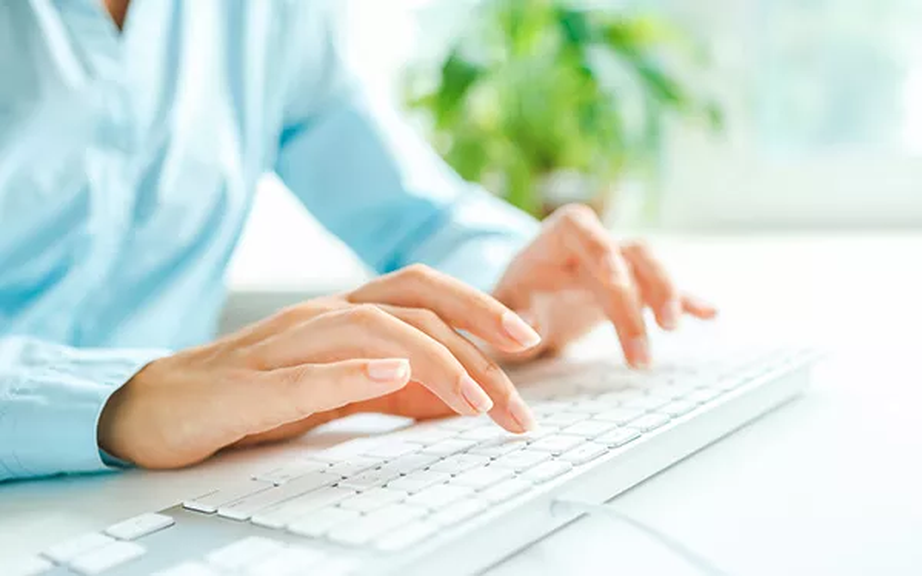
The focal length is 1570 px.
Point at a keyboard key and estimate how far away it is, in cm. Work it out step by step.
Location: (276, 495)
Endpoints: (219, 515), (336, 475)
Size in the image = √((336 - 219)² + (515 - 475)²) = 124 px
Physical size ≈ 3.9 cm
Depth = focal length · physical size / size in the image = 1570 · 3.9 / 124 = 49.4 cm
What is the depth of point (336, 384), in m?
0.539
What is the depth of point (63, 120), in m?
0.690
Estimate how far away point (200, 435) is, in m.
0.566
